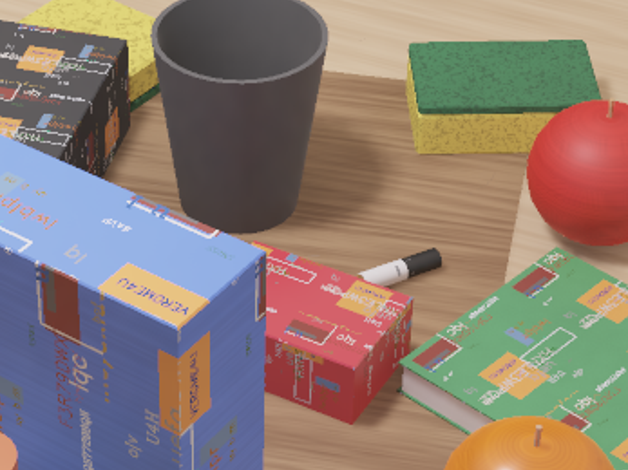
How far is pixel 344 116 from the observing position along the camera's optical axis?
3.908 feet

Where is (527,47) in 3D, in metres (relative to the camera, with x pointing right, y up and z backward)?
(0.117, 0.102, -1.190)

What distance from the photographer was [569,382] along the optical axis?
995mm

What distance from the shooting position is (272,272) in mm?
1025

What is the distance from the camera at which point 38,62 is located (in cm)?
112.3

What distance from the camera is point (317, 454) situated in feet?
3.212

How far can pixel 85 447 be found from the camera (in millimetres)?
792

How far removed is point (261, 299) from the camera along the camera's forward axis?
0.769 meters

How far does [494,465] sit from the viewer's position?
88.0 cm

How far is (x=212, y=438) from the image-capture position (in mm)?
777

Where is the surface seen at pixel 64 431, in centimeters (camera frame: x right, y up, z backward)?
(-9.3, -7.3, -79.4)
